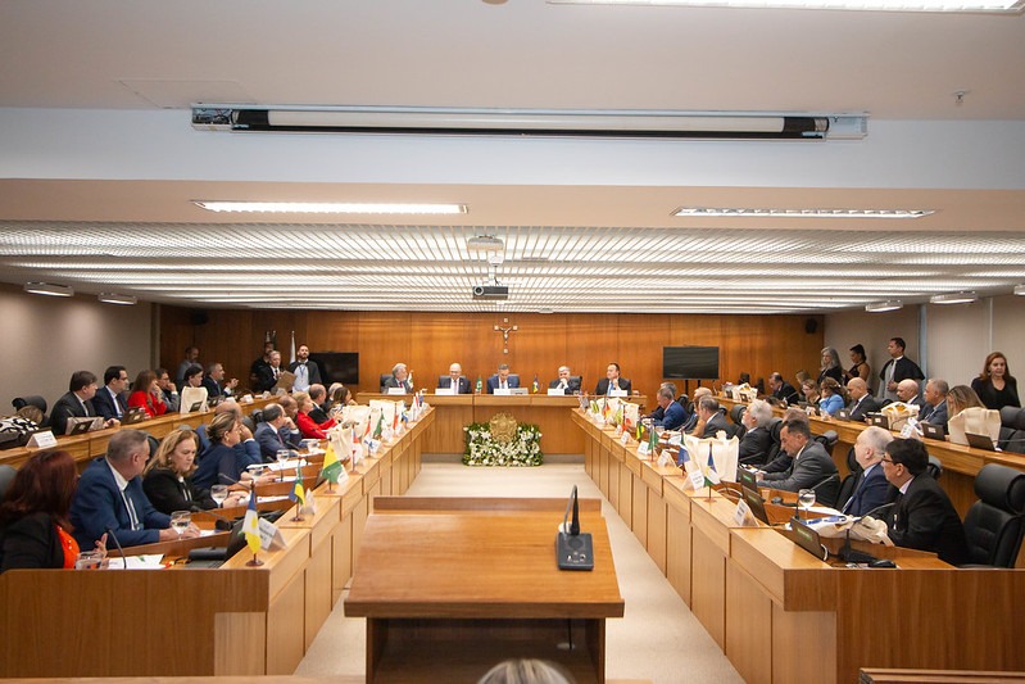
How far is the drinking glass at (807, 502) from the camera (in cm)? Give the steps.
Edge pixels: (808, 489), (804, 518)
Actual size ~ 15.6 cm
Size in pixels = sqrt((808 - 804)**2 + (518 - 489)**2) = 29 px
Focal length ~ 740 px
Depth = focal length * actual size / size in pixels = 740 * 15.6 / 29 = 398.1 cm
